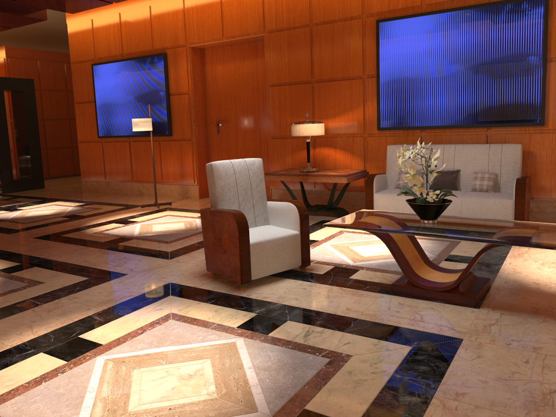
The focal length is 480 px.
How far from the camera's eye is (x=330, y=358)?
2.58 metres

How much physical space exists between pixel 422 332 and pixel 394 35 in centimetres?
450

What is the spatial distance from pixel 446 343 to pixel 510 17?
4.38 metres

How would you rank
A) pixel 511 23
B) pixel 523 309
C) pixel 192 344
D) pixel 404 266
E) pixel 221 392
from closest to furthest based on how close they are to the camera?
pixel 221 392 < pixel 192 344 < pixel 523 309 < pixel 404 266 < pixel 511 23

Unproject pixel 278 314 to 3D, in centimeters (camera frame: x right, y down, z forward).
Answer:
(1, 83, 321)

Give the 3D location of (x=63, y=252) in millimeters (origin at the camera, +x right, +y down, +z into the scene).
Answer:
(-2267, 670, 5079)

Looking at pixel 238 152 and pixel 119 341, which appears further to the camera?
pixel 238 152

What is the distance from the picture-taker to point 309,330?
293cm

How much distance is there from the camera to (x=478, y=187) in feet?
18.1

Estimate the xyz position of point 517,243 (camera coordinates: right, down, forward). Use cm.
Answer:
(144, 33, 289)

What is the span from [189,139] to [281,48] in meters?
2.38

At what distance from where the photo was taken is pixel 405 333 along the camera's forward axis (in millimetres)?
2849

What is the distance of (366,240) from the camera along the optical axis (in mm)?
5128

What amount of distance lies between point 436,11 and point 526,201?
256cm

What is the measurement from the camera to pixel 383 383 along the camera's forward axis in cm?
231

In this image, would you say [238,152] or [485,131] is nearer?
[485,131]

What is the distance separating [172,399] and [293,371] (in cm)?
61

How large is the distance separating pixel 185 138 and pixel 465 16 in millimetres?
4881

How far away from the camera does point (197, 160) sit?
848 centimetres

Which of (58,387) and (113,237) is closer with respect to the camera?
(58,387)

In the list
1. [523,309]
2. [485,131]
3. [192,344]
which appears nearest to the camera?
[192,344]

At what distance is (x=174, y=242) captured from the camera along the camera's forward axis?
533 cm

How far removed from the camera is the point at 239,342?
280 cm
